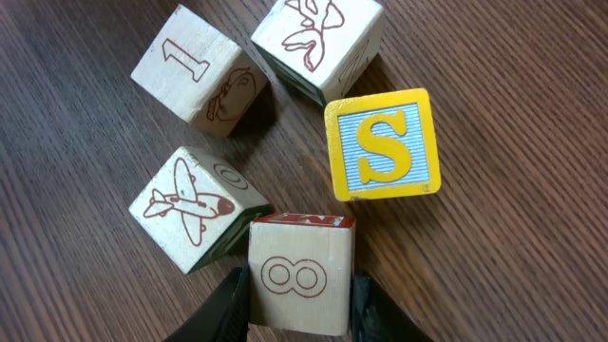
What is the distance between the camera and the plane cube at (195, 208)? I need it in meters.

Approximately 0.097m.

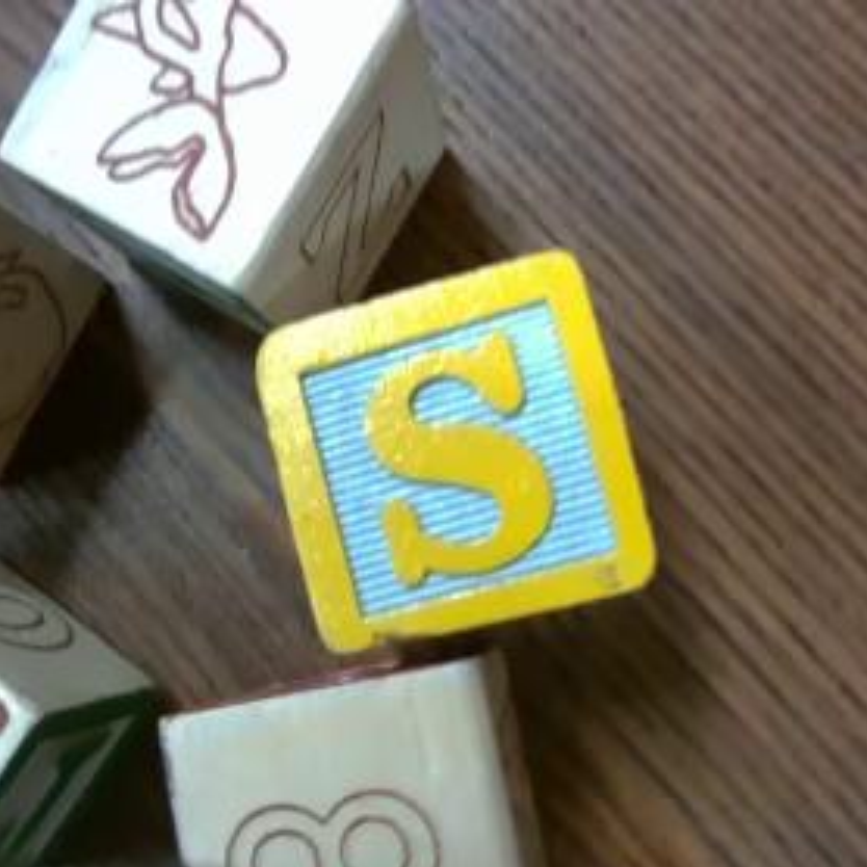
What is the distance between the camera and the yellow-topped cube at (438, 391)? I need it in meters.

Approximately 0.088m.

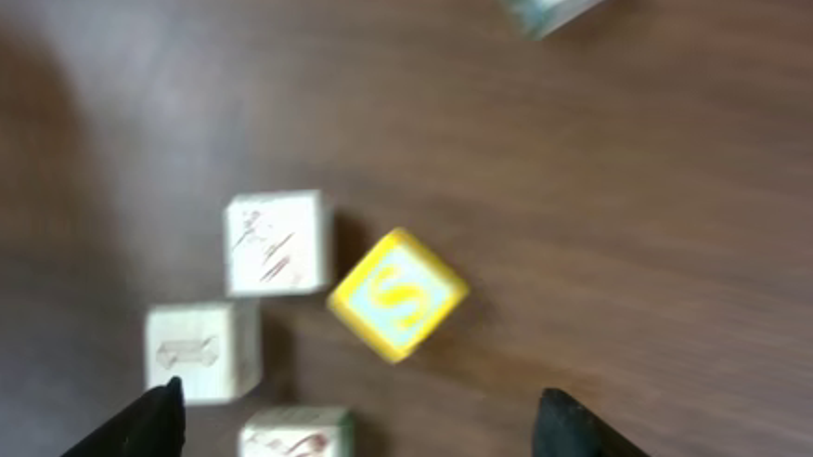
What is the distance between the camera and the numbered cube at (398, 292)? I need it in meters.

Approximately 0.184m.

